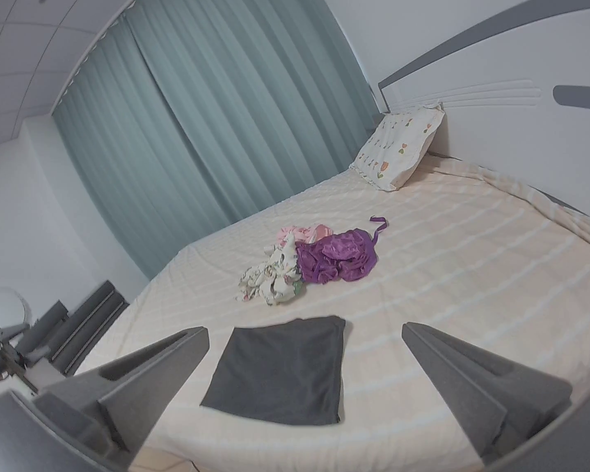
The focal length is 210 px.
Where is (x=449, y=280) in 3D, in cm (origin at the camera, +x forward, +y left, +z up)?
(37.1, -31.3, -9.4)

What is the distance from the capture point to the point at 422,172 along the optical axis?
0.80 meters

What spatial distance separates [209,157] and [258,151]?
0.47 meters

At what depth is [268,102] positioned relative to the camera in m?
1.51

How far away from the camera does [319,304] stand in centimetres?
51.5

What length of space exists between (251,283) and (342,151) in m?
1.45

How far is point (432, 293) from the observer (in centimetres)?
37.3

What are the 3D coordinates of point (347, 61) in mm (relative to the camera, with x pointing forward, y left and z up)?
(1310, -402, 1339)

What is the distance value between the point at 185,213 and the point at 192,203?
0.16 m

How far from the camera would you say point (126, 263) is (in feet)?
7.83

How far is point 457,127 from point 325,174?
3.976 ft

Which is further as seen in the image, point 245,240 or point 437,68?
point 245,240

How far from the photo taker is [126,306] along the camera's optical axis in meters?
2.18

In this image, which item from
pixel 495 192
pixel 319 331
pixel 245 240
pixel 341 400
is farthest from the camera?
pixel 245 240

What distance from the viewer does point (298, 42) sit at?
1.27 m

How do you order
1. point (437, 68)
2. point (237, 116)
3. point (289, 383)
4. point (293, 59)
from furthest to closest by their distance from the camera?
point (237, 116) > point (293, 59) > point (437, 68) > point (289, 383)

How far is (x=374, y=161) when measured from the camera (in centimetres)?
100.0

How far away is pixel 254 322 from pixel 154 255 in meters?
2.48

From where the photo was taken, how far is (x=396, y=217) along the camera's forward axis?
0.66m

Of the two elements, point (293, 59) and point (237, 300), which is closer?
point (237, 300)

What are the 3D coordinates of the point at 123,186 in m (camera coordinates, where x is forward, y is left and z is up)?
(1.980, 1.947, 0.535)

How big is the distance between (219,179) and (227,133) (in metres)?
0.42

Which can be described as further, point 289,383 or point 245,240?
point 245,240
